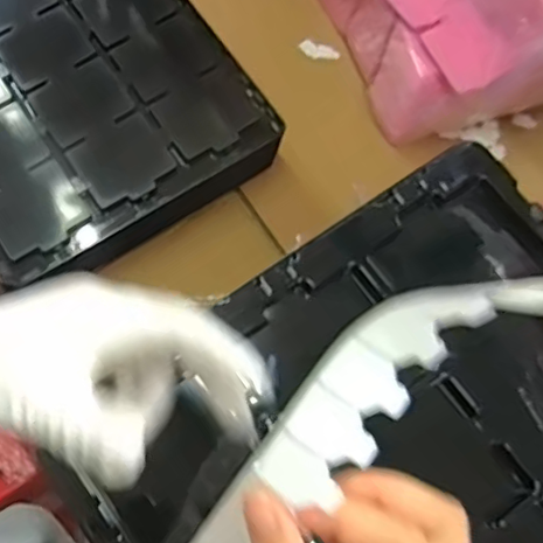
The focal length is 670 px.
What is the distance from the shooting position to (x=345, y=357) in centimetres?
23.4

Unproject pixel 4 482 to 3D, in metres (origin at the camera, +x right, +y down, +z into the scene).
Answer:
(-0.362, 0.287, 0.855)

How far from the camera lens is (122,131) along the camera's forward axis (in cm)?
71.2

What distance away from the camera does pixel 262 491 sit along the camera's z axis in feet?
0.77

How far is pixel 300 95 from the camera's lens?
35.12 inches

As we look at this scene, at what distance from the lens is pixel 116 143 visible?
70.6 cm

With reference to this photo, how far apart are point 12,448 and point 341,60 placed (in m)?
0.68

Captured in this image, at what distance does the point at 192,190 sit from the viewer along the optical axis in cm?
70.9

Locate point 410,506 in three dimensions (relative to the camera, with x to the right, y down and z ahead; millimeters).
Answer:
(48, 85, 256)

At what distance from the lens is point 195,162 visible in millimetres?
715

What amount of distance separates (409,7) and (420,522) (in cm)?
64.4

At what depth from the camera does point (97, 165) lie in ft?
2.29

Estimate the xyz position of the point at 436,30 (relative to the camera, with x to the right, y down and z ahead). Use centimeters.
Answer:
(16.7, -25.4, 76.3)

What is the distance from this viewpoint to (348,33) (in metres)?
0.91
